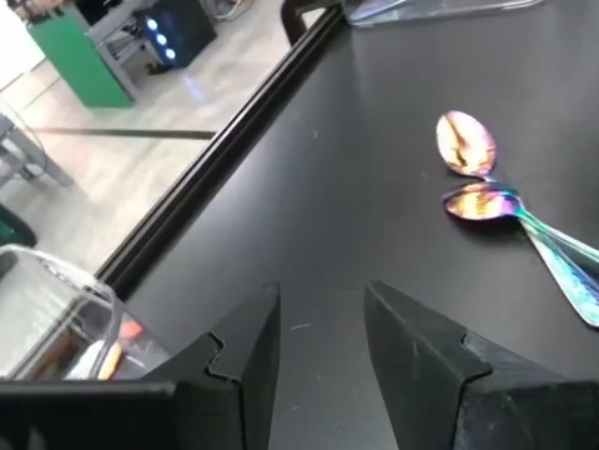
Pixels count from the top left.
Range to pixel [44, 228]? 85.0 inches from the camera.
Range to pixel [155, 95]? 109.0 inches from the camera.
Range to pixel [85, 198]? 86.7 inches from the camera.
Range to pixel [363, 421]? 8.1 inches from the camera.
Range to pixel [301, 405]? 8.8 inches from the camera.
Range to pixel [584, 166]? 10.0 inches from the camera.
